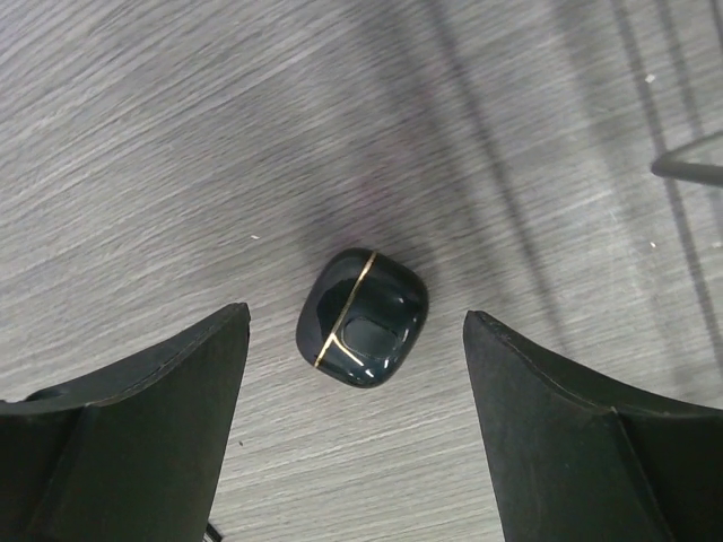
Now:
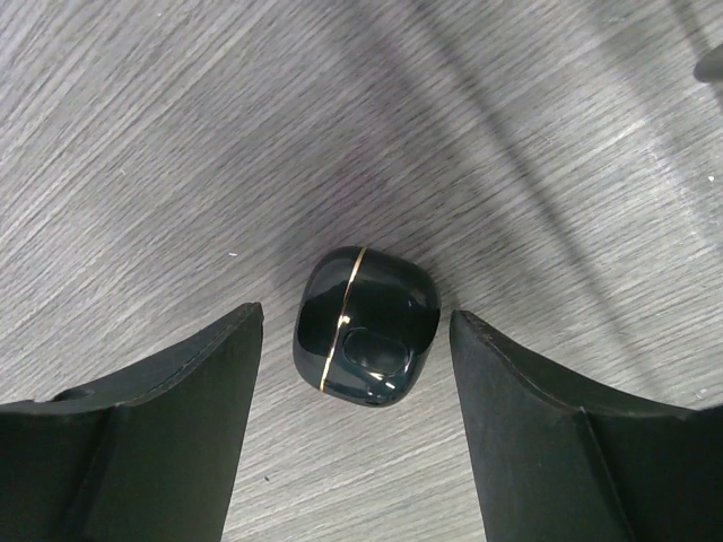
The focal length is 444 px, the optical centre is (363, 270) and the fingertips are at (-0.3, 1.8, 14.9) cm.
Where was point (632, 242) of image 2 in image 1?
[587, 284]
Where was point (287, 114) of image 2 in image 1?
[329, 128]
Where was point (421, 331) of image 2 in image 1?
[412, 329]
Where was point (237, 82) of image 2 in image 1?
[292, 93]
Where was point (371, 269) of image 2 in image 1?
[378, 270]
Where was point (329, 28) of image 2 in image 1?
[380, 67]
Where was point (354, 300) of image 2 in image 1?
[361, 293]
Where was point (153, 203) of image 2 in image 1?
[191, 180]
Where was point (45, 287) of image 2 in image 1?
[67, 236]
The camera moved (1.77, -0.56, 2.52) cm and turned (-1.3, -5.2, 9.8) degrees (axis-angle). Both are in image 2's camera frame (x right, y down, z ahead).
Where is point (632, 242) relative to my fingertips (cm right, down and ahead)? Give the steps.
In image 1: (587, 284)
Lens distortion: small
Corrected for the turn = (587, 284) rotated by (1.3, 5.2, -9.8) degrees = (638, 231)
Disparity in y = 231 - 242 = -11 px
Pixels from centre = 231 - 270 = -39 px
Depth = (focal length × move down - pixels from centre × move ahead) / disparity = (444 × (-0.56) - (-39) × 2.52) / (-11) = (-248.64 - (-98.28)) / (-11) = -150.36 / (-11) = 13.7 cm
Right of the camera = (x - centre x) × depth / focal length = (632 - 363) × 13.7 / 444 = 8.3 cm
Down from the camera = (y - centre y) × depth / focal length = (242 - 270) × 13.7 / 444 = -0.9 cm
Offset = (right, down, depth) - fingertips = (8.3, -0.9, 13.7) - (-0.3, 1.8, 14.9) = (8.6, -2.7, -1.2) cm
Would the fingertips close on that exact spot? no
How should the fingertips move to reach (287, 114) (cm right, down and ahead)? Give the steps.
In image 1: (329, 128)
Lens distortion: small
Corrected for the turn = (329, 128) rotated by (1.3, 5.2, -9.8) degrees = (344, 122)
Disparity in x = 344 - 287 = 57 px
Pixels from centre = 344 - 363 = -19 px
Depth = (focal length × move right - pixels from centre × move ahead) / disparity = (444 × 1.77 - (-19) × 2.52) / 57 = (785.88 - (-47.88)) / 57 = 833.76 / 57 = 14.6 cm
Right of the camera = (x - centre x) × depth / focal length = (287 - 363) × 14.6 / 444 = -2.5 cm
Down from the camera = (y - centre y) × depth / focal length = (114 - 270) × 14.6 / 444 = -5.1 cm
Offset = (right, down, depth) - fingertips = (-2.5, -5.1, 14.6) - (-0.3, 1.8, 14.9) = (-2.2, -6.9, -0.3) cm
Would the fingertips close on that exact spot? no
